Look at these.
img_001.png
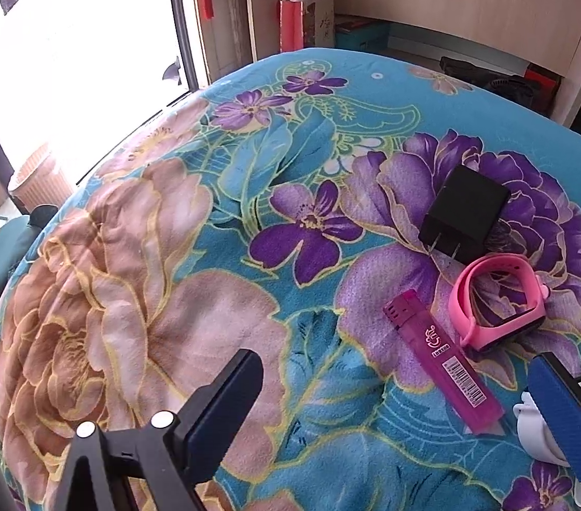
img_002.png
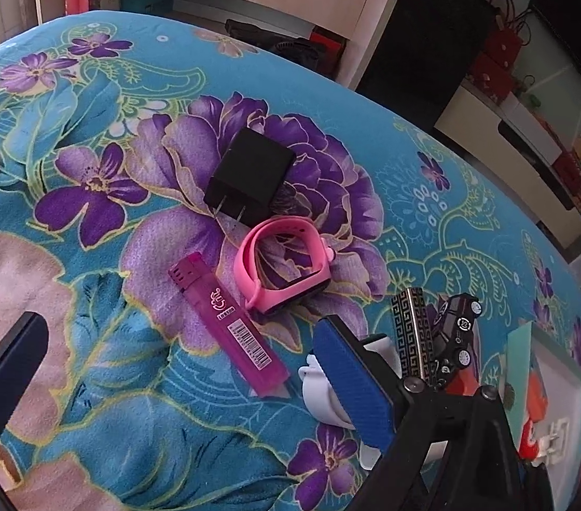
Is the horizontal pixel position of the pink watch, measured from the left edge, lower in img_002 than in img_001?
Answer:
Yes
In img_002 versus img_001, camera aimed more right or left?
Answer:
Right
